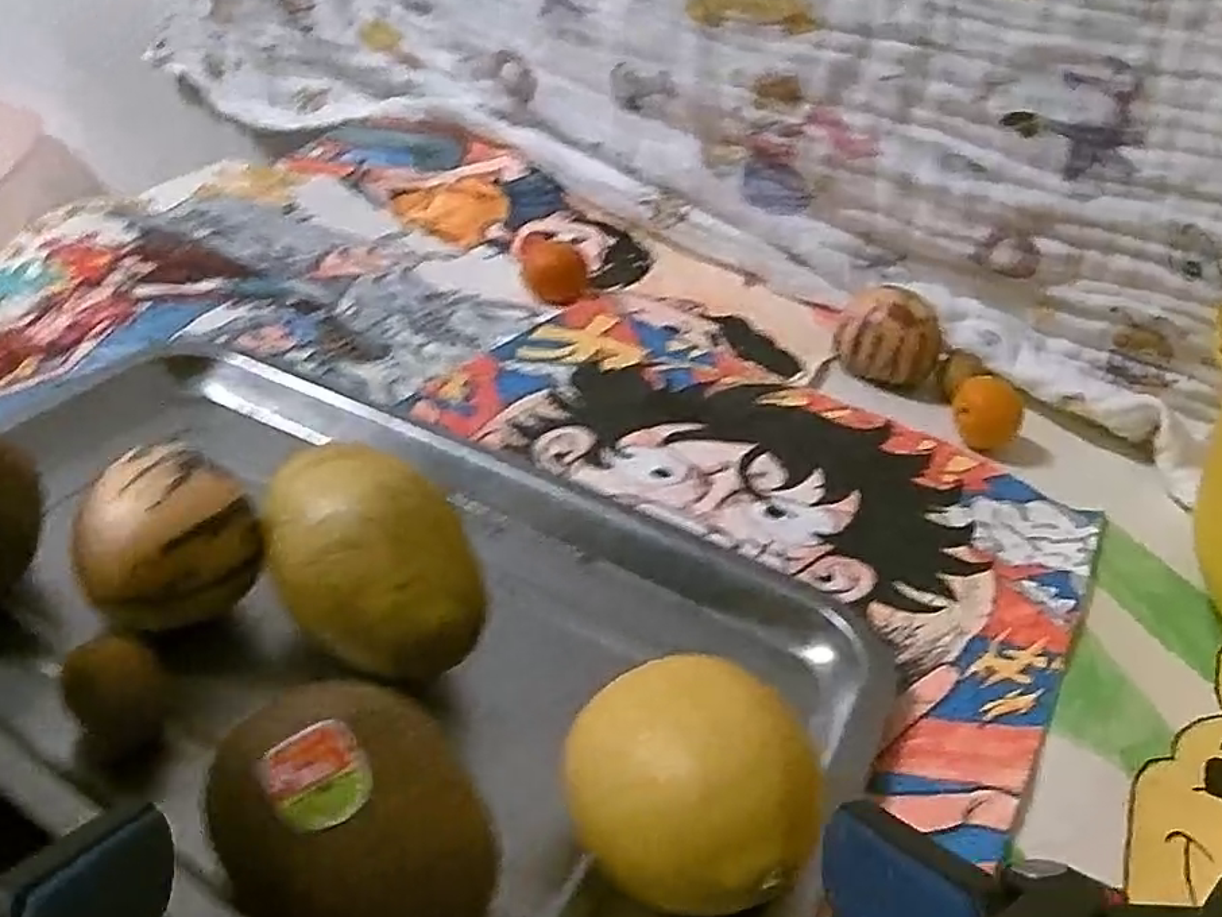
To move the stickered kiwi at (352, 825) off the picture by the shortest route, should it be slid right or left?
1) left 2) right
1
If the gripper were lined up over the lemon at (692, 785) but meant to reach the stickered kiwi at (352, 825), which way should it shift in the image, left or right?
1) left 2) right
1
